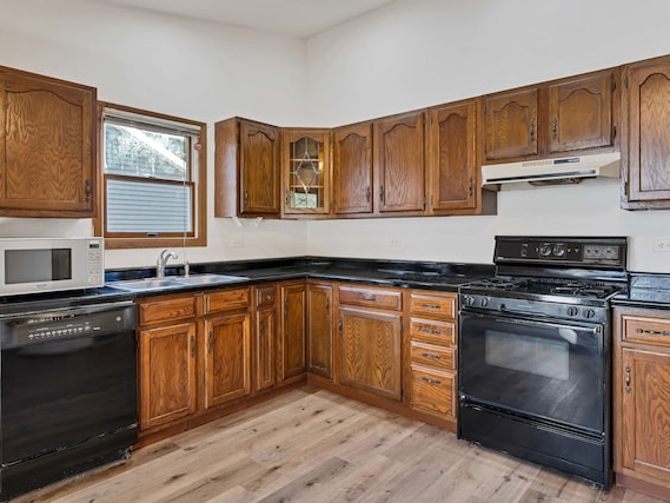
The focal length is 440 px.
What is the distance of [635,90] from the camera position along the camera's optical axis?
2.40 metres

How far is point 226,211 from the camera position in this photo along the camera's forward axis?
144 inches

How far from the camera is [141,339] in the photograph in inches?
103

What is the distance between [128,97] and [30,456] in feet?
7.88

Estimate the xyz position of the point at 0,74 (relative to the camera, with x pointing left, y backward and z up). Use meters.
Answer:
(1.78, -2.33, 0.94)

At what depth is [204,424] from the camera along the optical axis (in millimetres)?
2996

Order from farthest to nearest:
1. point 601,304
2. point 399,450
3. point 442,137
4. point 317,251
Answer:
point 317,251
point 442,137
point 399,450
point 601,304

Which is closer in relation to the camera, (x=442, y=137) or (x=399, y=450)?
(x=399, y=450)

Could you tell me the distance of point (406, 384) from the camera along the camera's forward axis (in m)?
3.07

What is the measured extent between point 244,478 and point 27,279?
61.6 inches

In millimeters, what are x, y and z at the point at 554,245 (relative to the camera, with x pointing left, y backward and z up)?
(-1468, -2965, 40)

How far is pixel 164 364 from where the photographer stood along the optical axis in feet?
8.97

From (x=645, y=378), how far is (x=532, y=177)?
1.23 metres

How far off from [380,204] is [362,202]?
0.19 meters

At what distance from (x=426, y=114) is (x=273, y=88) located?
1658 millimetres

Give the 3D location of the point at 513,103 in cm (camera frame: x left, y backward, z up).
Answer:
(-115, -285, 96)

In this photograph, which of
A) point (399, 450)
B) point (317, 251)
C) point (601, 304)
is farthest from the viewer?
point (317, 251)

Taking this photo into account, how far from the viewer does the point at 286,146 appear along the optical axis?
12.7ft

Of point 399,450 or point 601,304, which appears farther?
point 399,450

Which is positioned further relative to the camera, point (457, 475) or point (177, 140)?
point (177, 140)

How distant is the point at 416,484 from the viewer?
2294 mm

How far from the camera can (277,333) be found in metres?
3.45

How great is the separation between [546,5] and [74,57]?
126 inches
